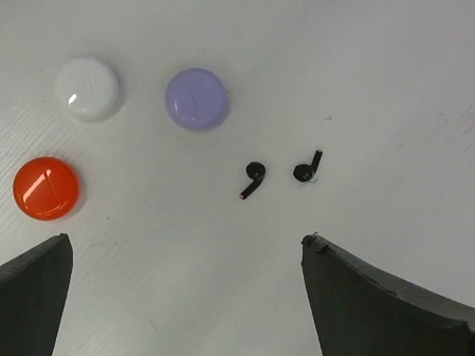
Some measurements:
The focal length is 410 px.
Q1. Camera distance of the lilac disc at (197, 100)? A rough figure will do.
A1. 32 cm

Q2. is the black earbud at (256, 171) on the gripper's right side
A2. yes

Q3. If we only count the gripper's forward direction, how far is the black earbud at (256, 171) from the fingertips? A rough figure will do.
A3. 15 cm

